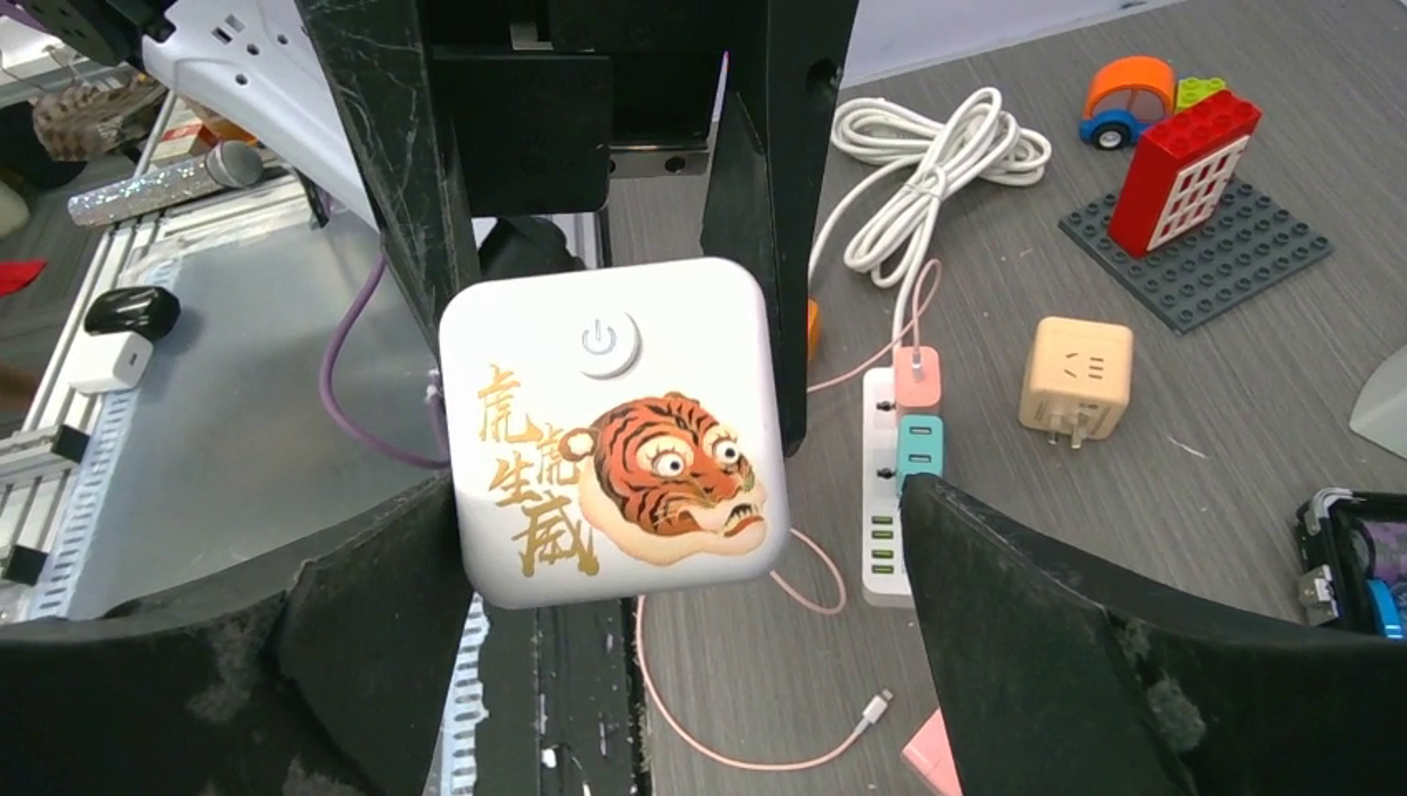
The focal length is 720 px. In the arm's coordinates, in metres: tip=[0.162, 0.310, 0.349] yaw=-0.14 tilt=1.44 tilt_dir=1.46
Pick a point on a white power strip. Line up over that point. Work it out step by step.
White power strip: pixel (886, 589)
Spot straight below the gripper: (692, 481)
Gap right in the image: about 0.055 m
Gap up in the image: about 0.065 m (as if seen from straight overhead; perspective puts the point's pixel below the landing spot)
Image right, in the arm's axes = (cos(yaw), sin(yaw)) = (cos(-0.14), sin(-0.14)) = (0.990, -0.140)
Image up, in the arm's axes = (-sin(yaw), cos(yaw)) = (0.140, 0.990)
Move = gap right * image right + gap up * image up = 0.055 * (0.990, -0.140) + 0.065 * (0.140, 0.990) = (0.064, 0.057) m
New position = tip + move = (0.162, 0.310) + (0.064, 0.057) = (0.226, 0.367) m
Length of the move = sqrt(0.064^2 + 0.057^2) = 0.086 m
Lined up before moving (within 0.02 m)? 0.086 >= 0.02, so no
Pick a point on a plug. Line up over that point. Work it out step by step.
Plug: pixel (1077, 385)
Spot straight below the gripper: (692, 481)
Gap right in the image: about 0.183 m
Gap up in the image: about 0.175 m
Image right, in the arm's axes = (cos(yaw), sin(yaw)) = (cos(-0.14), sin(-0.14)) = (0.990, -0.140)
Image up, in the arm's axes = (-sin(yaw), cos(yaw)) = (0.140, 0.990)
Move = gap right * image right + gap up * image up = 0.183 * (0.990, -0.140) + 0.175 * (0.140, 0.990) = (0.206, 0.148) m
New position = tip + move = (0.162, 0.310) + (0.206, 0.148) = (0.368, 0.458) m
Length of the move = sqrt(0.206^2 + 0.148^2) = 0.254 m
Lined up before moving (within 0.02 m)? 0.254 >= 0.02, so no
